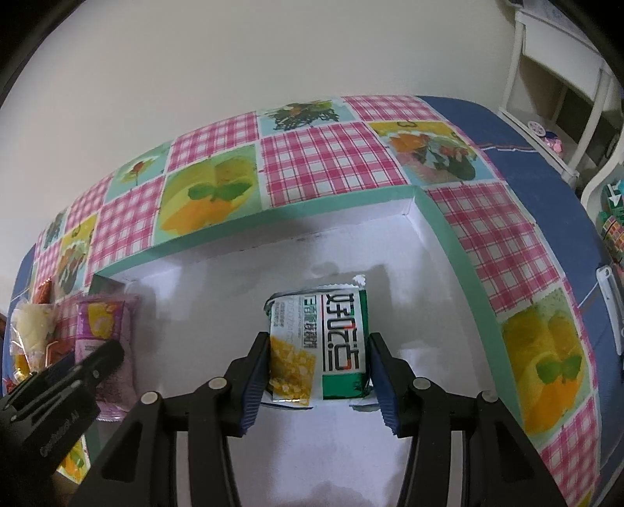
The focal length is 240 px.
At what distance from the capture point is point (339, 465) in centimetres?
10.3

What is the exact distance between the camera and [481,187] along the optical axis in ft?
0.614

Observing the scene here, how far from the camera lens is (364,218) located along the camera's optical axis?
170 millimetres

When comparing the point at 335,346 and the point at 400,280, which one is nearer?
the point at 335,346

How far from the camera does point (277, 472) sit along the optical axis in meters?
0.103

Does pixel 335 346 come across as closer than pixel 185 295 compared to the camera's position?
Yes

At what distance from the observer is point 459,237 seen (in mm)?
166

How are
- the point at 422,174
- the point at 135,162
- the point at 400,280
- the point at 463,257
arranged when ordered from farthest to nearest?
the point at 135,162, the point at 422,174, the point at 400,280, the point at 463,257

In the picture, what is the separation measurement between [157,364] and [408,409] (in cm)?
16.4

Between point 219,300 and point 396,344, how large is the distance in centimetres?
11.9

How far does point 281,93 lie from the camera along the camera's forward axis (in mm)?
259

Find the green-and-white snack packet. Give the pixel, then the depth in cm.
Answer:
(320, 347), 10.8 cm

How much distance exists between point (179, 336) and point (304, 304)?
99mm

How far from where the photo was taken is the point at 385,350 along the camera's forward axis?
0.315ft

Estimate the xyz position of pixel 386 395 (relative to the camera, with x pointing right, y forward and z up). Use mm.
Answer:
(26, 78, -45)

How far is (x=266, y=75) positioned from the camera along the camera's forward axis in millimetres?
232

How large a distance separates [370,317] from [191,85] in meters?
0.348

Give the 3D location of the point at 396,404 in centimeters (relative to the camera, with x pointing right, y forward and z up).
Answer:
(2.7, 6.8, -4.3)
